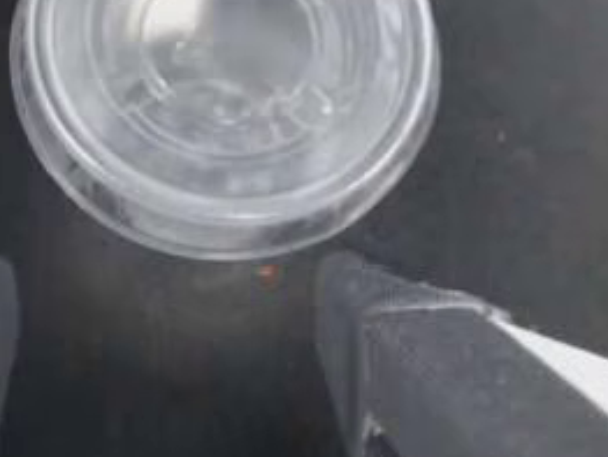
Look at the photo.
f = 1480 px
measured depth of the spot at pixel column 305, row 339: 17.9 centimeters
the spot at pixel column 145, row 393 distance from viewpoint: 17.4 centimeters
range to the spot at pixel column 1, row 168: 18.1 centimeters
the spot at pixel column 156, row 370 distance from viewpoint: 17.5 centimeters
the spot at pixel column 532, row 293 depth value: 18.4 centimeters
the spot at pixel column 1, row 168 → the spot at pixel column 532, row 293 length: 6.7 centimeters
